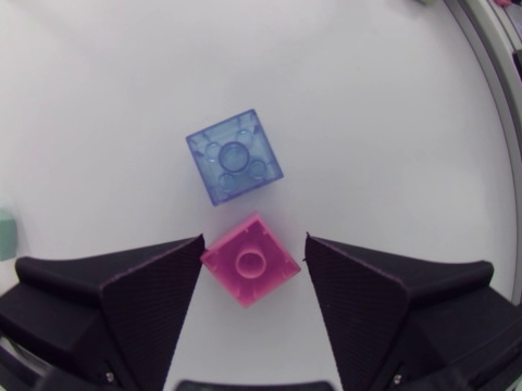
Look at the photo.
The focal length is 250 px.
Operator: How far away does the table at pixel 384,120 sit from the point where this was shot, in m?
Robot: roughly 0.125 m
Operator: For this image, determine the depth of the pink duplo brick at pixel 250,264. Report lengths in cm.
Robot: roughly 10.1 cm
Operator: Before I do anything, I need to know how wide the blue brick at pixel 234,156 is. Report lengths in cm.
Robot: roughly 3.1 cm
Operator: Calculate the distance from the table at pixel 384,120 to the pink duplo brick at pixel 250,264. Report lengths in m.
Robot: roughly 0.106 m
